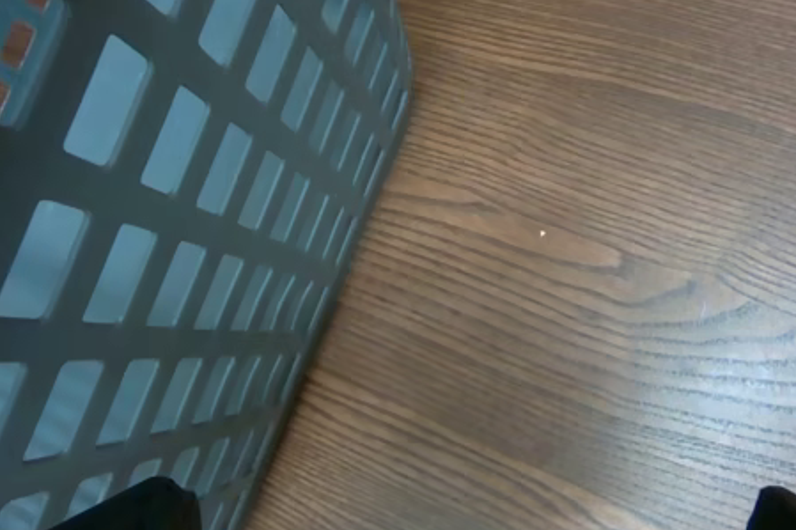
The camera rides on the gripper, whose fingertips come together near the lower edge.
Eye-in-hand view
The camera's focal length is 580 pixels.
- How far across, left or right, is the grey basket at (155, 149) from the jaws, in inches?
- Left: 3.0 in.
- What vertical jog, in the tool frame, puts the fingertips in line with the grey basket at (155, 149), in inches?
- Up: 1.8 in.
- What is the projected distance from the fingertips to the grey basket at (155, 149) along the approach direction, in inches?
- Around 2.9 in.
